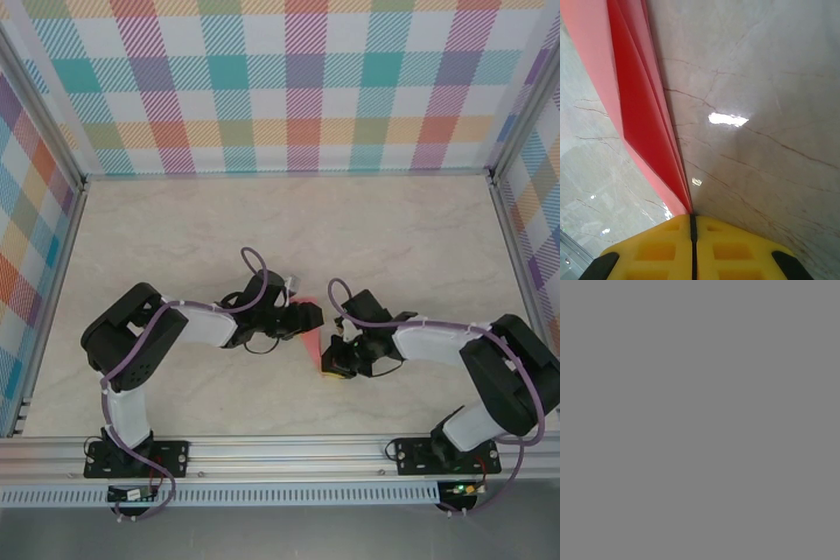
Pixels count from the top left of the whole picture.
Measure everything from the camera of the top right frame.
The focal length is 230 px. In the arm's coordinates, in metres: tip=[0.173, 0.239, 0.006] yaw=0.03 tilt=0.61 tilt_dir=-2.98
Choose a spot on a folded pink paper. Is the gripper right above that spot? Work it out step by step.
Folded pink paper: pixel (632, 99)
Going straight down, the gripper lands at: (696, 224)
Gap right in the picture ~ -0.019 m
Gap up in the picture ~ 0.052 m
Picture right, in the arm's axes = (cos(yaw), sin(yaw)) = (cos(0.03), sin(0.03)) = (1.000, 0.030)
Picture up, in the arm's axes = (-sin(yaw), cos(yaw)) = (-0.030, 1.000)
Move = gap right * picture right + gap up * picture up = -0.019 * (1.000, 0.030) + 0.052 * (-0.030, 1.000) = (-0.021, 0.051) m
Goal = tip + move = (0.173, 0.239) + (-0.021, 0.051) = (0.152, 0.290) m
Length of the move = sqrt((-0.021)**2 + 0.051**2) = 0.055 m
Lined up (within 0.02 m)? 0.055 >= 0.02, so no
